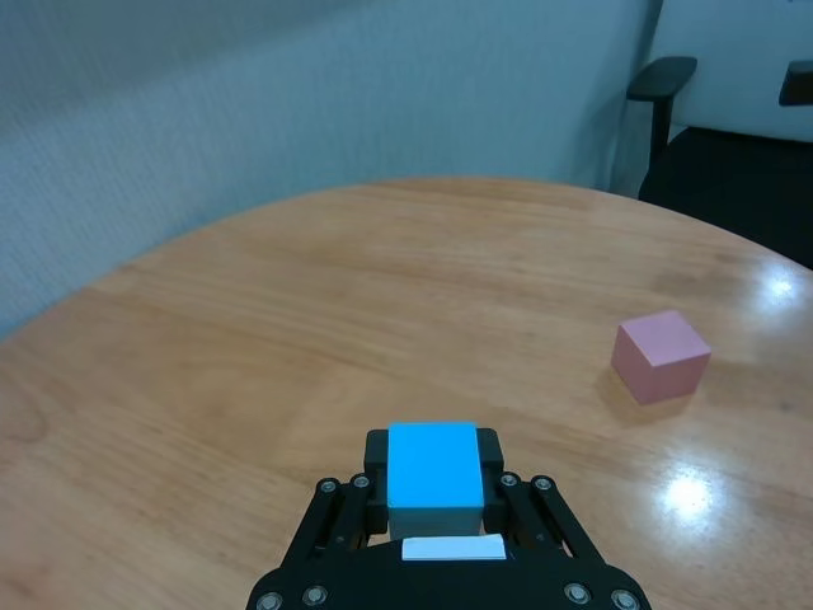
Teleop here, how wide is the pink block at (662, 356) so I can set the jaws (inches)? Tell me briefly.
Answer:
About 1.7 inches across.
Quick one: depth of the pink block at (662, 356) (inches)? Tell me briefly.
Answer:
That's 9.1 inches.
